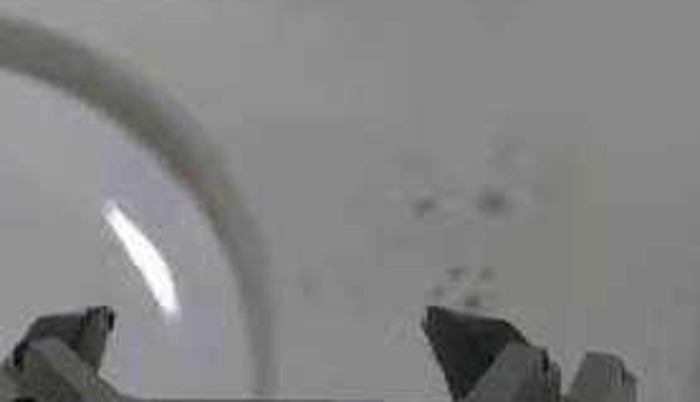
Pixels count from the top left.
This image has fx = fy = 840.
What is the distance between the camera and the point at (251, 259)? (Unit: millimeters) 420 millimeters
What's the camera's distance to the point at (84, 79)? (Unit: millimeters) 383 millimeters
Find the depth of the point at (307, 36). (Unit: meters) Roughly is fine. 0.42 meters
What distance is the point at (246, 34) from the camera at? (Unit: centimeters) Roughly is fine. 41 centimeters
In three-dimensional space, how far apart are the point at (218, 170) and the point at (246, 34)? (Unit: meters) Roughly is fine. 0.07 meters
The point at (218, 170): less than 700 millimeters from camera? yes
